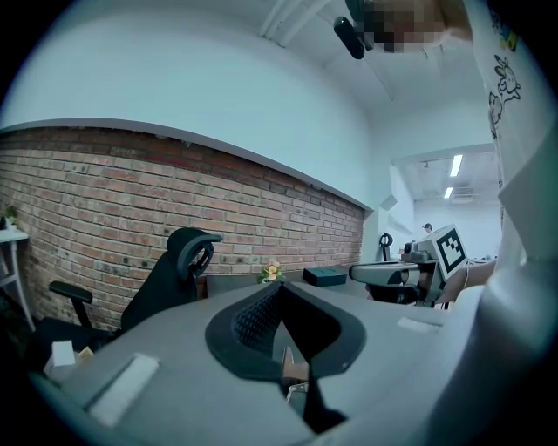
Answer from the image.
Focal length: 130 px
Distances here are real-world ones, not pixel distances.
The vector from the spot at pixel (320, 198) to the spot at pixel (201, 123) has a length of 94.8 centimeters.
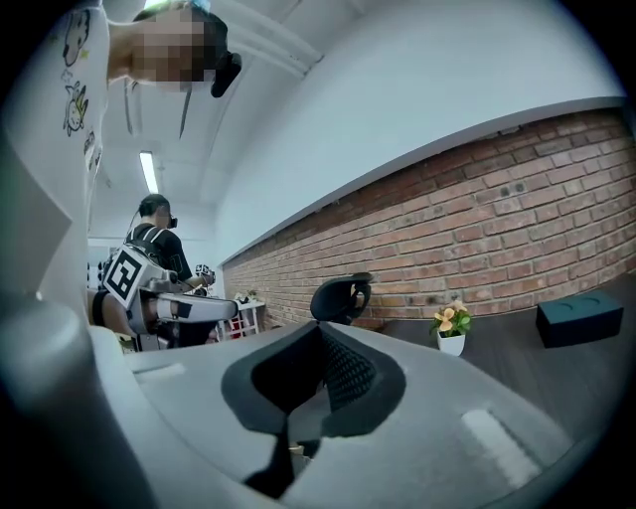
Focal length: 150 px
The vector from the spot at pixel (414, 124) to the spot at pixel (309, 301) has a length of 113.1 centimeters.
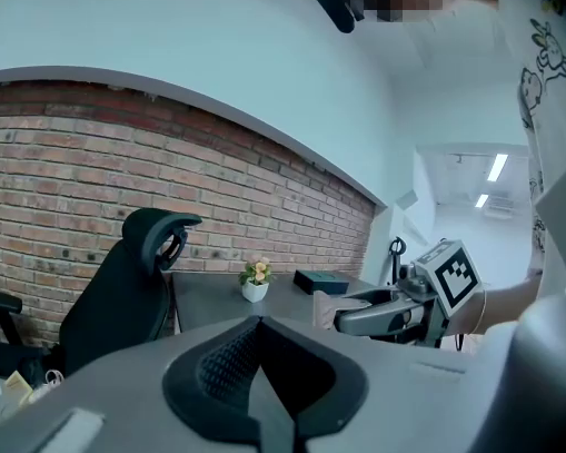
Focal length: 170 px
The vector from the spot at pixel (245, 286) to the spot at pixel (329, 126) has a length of 89.2 centimeters.
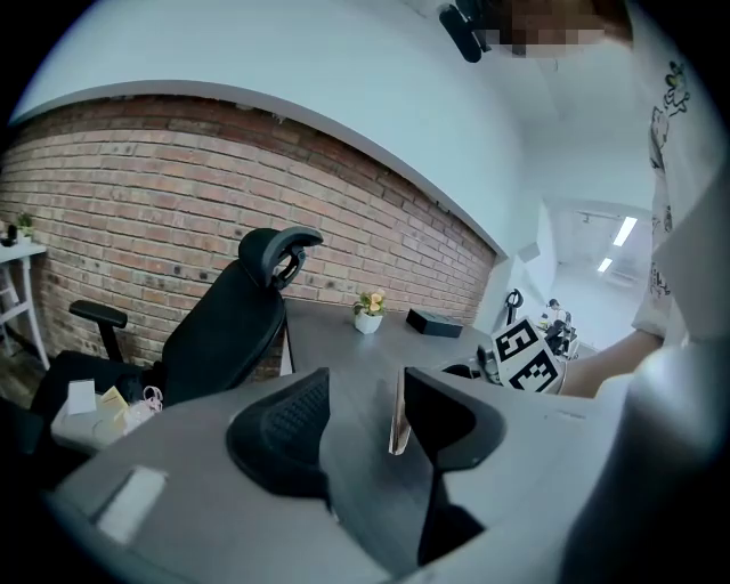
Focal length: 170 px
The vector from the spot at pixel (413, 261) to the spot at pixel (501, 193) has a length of 93.4 centimeters.
